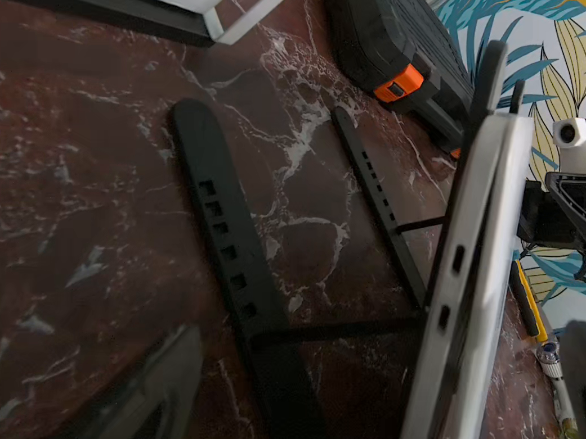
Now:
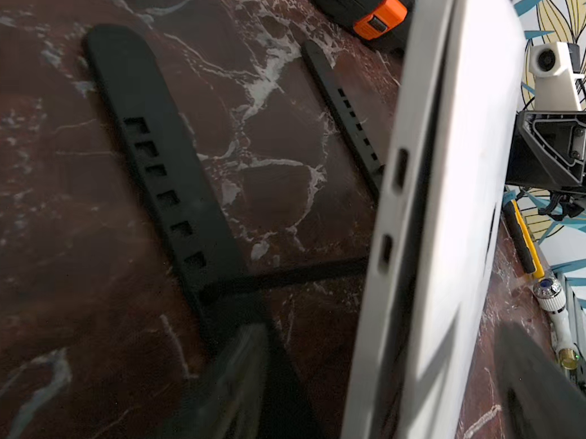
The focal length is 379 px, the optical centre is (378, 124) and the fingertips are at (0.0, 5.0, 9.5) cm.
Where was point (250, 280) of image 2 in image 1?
[291, 332]
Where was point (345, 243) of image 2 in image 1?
[365, 298]
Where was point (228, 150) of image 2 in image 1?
[271, 209]
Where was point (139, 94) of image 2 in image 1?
[210, 160]
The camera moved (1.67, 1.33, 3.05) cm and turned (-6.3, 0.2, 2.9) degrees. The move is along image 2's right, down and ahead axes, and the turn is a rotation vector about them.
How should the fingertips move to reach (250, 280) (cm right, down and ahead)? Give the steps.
In image 1: (291, 332)
Lens distortion: small
Corrected for the turn = (291, 332) rotated by (6.3, -0.2, -2.9) degrees = (303, 285)
Disparity in x = 303 - 250 = 53 px
Pixels from centre = 303 - 378 = -75 px
Depth = (focal length * move right - pixels from centre * move ahead) / disparity = (379 * 1.67 - (-75) * 3.05) / 53 = (632.93 - (-228.75)) / 53 = 861.68 / 53 = 16.3 cm
Right of the camera ~ -5.5 cm
Down from the camera ~ 6.3 cm
Offset = (right, down, depth) - fingertips = (-5.5, 6.3, 16.3) - (0.0, 5.0, 9.5) = (-5.5, 1.3, 6.8) cm
Between the fingers? no
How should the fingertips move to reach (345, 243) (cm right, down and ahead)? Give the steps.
In image 1: (365, 298)
Lens distortion: small
Corrected for the turn = (365, 298) rotated by (6.3, -0.2, -2.9) degrees = (372, 250)
Disparity in x = 372 - 345 = 27 px
Pixels from centre = 372 - 378 = -6 px
Depth = (focal length * move right - pixels from centre * move ahead) / disparity = (379 * 1.67 - (-6) * 3.05) / 27 = (632.93 - (-18.3)) / 27 = 651.23 / 27 = 24.1 cm
Right of the camera ~ -2.1 cm
Down from the camera ~ 7.1 cm
Offset = (right, down, depth) - fingertips = (-2.1, 7.1, 24.1) - (0.0, 5.0, 9.5) = (-2.1, 2.1, 14.6) cm
Between the fingers? no
